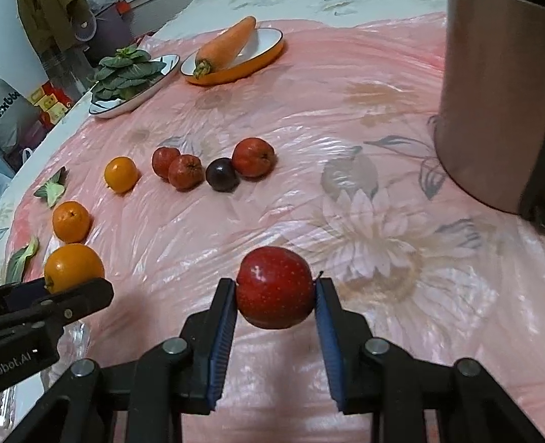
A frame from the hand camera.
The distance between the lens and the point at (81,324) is 21.9cm.
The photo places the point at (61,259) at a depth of 15.5cm.
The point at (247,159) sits 25.1cm from the camera.
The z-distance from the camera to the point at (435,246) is 18.0cm.
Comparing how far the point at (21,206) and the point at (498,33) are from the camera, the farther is the point at (21,206).
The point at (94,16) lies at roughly 140.6cm from the camera.
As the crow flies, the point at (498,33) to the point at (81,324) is 36.1cm.
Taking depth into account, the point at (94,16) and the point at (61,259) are 206.0cm apart.
